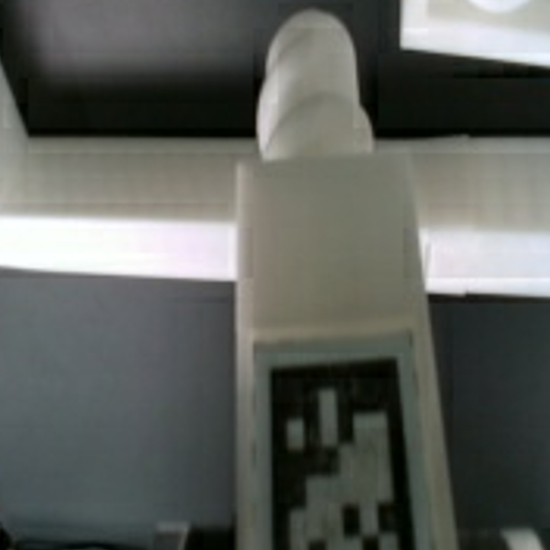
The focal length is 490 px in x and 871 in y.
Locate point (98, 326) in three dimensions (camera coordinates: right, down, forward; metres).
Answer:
(-0.105, 0.017, 0.303)

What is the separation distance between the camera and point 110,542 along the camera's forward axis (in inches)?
17.77

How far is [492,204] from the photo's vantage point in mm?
182

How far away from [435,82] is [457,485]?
18.0 cm

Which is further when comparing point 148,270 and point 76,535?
point 76,535

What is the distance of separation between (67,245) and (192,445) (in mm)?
150

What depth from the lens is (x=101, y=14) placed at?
20.5 cm

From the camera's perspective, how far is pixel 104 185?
218 mm

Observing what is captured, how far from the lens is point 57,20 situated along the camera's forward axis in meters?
0.21

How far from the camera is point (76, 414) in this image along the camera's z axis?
1.167ft

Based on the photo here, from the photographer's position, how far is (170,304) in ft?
0.93

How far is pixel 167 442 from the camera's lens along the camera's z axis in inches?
13.89

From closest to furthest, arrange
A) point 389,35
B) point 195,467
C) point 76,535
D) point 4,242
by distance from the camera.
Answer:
point 389,35 < point 4,242 < point 195,467 < point 76,535

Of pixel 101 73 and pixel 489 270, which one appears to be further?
pixel 101 73

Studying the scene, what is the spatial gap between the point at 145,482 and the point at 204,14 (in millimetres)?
252

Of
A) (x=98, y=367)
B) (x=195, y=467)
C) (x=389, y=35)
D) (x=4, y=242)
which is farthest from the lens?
(x=195, y=467)

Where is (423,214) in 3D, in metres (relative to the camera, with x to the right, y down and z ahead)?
(0.057, -0.013, 0.186)

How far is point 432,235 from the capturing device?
0.604 feet

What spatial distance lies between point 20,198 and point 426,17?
6.98 inches

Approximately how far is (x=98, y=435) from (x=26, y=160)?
0.16 metres

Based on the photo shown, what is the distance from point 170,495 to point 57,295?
13.8 centimetres

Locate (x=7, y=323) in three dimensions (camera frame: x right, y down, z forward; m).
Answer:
(-0.165, 0.017, 0.319)

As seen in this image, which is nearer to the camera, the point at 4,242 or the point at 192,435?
the point at 4,242
